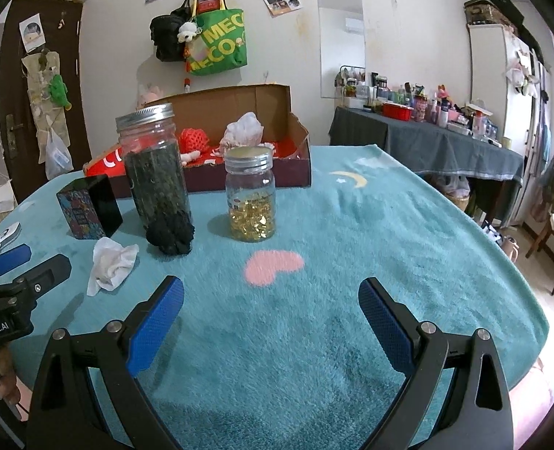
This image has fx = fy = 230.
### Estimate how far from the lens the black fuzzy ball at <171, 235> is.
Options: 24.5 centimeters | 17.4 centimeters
17.4 centimeters

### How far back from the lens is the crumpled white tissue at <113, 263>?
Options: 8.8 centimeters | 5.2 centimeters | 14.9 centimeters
14.9 centimeters

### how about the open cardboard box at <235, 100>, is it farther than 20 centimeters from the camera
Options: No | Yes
Yes

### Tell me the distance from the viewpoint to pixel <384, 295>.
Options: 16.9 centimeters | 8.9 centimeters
8.9 centimeters

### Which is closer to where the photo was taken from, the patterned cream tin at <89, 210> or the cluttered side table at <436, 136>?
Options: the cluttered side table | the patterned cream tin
the patterned cream tin

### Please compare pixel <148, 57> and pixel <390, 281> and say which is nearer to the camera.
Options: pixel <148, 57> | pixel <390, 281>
pixel <390, 281>

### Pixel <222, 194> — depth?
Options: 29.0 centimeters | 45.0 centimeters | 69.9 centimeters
29.0 centimeters

